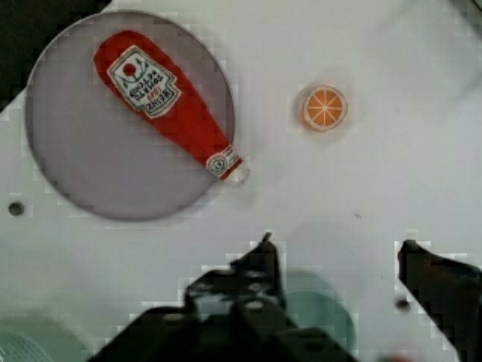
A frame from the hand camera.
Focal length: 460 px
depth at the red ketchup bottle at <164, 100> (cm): 52
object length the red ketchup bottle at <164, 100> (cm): 22
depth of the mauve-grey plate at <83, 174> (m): 0.55
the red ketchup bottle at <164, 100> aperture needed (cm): 6
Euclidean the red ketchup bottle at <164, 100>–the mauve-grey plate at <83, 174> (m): 0.13
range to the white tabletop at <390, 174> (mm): 575
